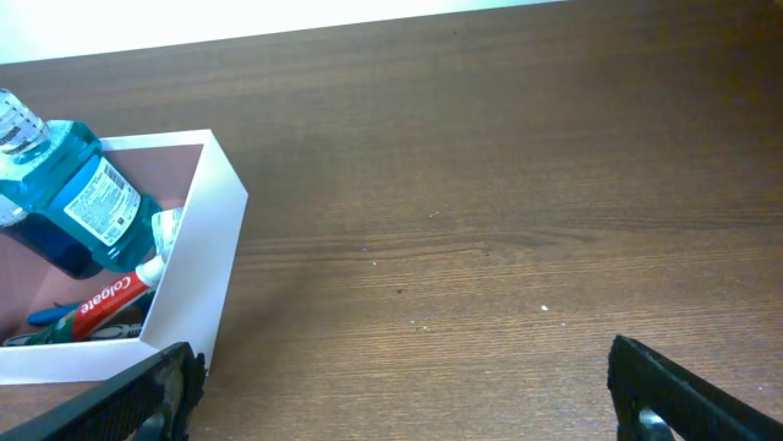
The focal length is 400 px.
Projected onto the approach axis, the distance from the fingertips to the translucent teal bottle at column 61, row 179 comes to 214 mm.
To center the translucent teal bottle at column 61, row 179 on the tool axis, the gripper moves 252 mm left and 26 mm down.
